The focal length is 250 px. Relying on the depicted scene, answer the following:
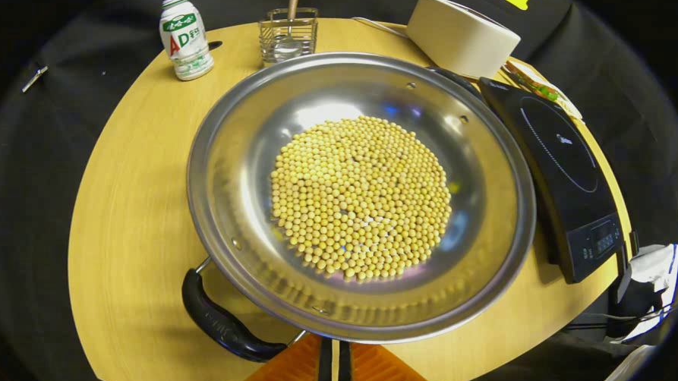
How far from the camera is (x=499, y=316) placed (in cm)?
19.2

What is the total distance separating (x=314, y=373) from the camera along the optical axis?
0.076 m

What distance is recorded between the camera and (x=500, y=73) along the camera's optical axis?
1.404ft

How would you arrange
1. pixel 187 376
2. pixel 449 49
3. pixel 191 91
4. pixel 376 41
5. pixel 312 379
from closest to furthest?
pixel 312 379 < pixel 187 376 < pixel 191 91 < pixel 449 49 < pixel 376 41

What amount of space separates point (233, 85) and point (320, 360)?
364 mm

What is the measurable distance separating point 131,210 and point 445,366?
14.75 inches

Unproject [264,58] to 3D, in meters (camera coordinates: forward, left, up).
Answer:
(0.298, 0.106, 0.224)

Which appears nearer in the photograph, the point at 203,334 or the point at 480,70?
the point at 203,334

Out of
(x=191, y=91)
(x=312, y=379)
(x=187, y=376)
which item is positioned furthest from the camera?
(x=191, y=91)

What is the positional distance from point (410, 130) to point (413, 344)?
0.235 m

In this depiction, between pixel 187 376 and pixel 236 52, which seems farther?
pixel 236 52

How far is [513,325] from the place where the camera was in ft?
0.609

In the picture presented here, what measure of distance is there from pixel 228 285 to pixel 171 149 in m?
0.187

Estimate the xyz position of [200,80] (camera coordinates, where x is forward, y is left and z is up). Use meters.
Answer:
(0.300, 0.211, 0.204)

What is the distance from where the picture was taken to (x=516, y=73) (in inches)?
16.22

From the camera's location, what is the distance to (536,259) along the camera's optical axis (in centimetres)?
22.7

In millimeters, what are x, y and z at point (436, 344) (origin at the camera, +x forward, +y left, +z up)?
(176, -94, -163)

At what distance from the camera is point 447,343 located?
177mm

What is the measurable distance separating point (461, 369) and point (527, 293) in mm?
131

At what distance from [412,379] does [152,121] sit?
0.394m

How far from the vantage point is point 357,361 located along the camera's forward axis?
8.7 centimetres

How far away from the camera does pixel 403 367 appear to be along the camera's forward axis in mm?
78

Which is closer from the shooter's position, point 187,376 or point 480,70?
point 187,376
